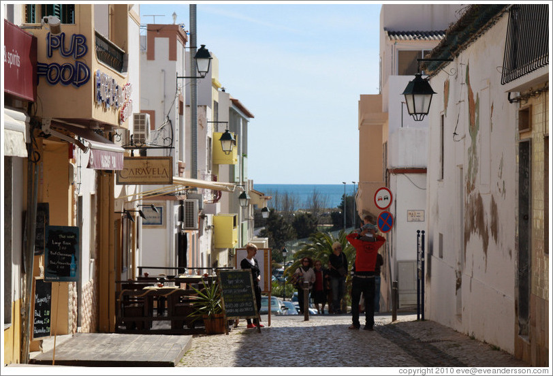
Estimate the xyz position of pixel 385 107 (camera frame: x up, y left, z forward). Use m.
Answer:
(3.27, -4.43, 33.97)

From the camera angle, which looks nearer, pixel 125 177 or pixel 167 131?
pixel 125 177

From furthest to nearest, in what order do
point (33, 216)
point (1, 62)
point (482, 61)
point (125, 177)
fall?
point (125, 177), point (482, 61), point (33, 216), point (1, 62)

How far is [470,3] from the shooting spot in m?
9.63

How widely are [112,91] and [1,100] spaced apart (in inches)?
178

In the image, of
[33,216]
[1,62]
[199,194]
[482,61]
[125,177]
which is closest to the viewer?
[1,62]

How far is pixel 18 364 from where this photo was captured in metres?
10.3

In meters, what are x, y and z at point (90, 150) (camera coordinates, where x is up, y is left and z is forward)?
(0.57, 2.82, 12.71)

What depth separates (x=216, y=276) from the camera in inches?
618

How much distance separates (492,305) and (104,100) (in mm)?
6884

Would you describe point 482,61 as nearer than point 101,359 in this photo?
No

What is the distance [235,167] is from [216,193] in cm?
1285

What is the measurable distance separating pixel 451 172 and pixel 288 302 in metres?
28.4

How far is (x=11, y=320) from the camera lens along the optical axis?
10.7m

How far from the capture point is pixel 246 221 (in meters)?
60.9

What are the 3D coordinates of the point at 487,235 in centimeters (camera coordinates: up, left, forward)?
(-78, -350, 1389)

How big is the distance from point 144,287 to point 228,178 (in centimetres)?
3625

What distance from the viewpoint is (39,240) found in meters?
12.3

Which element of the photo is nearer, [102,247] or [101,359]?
[101,359]

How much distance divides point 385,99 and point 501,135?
21.3m

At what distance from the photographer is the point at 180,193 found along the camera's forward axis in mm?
31062

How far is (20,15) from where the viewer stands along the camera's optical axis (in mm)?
11539

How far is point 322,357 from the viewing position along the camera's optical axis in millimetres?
12055
